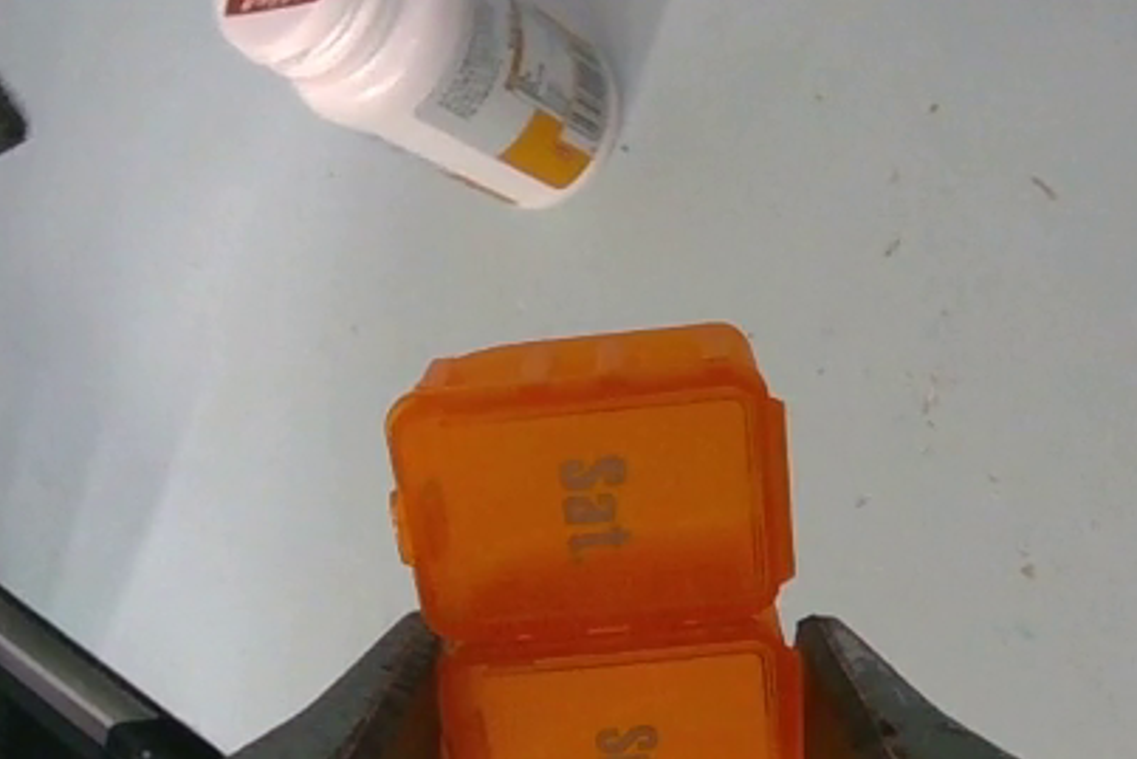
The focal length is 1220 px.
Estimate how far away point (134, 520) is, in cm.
42.7
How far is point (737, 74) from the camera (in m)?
0.320
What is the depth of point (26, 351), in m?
0.462
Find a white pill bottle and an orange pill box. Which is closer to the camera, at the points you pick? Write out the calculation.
White pill bottle: pixel (427, 60), depth ≈ 27.3 cm
Orange pill box: pixel (585, 450), depth ≈ 12.3 cm
Depths: 12.3 < 27.3
Answer: orange pill box
